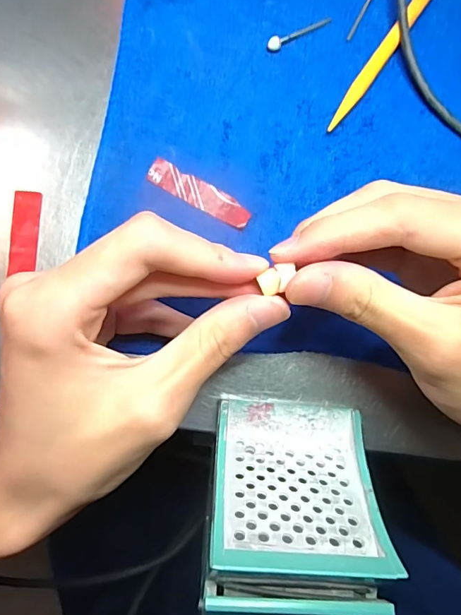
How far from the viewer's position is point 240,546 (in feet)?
0.57

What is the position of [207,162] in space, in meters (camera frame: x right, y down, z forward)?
(-0.012, -0.078, 0.248)

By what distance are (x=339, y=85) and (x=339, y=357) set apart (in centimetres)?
15.5

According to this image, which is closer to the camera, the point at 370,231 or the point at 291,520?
the point at 370,231

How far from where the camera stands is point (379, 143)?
0.26 m

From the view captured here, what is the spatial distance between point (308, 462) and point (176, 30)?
245mm

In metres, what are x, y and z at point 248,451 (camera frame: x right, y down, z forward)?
(0.009, 0.072, 0.215)

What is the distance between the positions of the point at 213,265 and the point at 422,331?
0.08 metres

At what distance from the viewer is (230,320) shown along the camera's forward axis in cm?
16.4

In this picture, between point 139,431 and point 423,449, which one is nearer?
point 139,431

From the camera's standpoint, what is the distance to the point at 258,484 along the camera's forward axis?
19.9 cm

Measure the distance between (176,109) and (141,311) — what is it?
119 mm

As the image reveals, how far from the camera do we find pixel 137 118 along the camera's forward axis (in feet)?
0.82

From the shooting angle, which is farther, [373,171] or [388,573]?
[373,171]

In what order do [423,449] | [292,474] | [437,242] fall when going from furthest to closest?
[423,449] → [292,474] → [437,242]

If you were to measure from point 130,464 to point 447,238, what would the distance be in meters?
0.14

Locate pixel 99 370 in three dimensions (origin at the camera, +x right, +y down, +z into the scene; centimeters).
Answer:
(-4.6, 2.3, 15.7)

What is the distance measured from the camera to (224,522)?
0.590 ft

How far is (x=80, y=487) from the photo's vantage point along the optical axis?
16.1 centimetres

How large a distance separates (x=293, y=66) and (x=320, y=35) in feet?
0.09

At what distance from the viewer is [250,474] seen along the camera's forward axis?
0.20 metres

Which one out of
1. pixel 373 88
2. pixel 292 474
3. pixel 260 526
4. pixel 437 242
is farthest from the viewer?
pixel 373 88

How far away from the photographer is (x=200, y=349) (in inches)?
6.37
